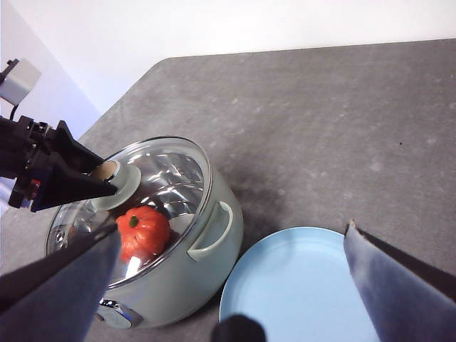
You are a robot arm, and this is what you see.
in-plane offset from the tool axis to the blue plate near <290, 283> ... 7.2 centimeters right / 20.6 centimeters down
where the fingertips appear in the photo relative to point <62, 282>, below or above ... above
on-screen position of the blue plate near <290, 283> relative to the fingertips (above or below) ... below
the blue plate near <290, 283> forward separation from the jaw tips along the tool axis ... 21.0 centimeters
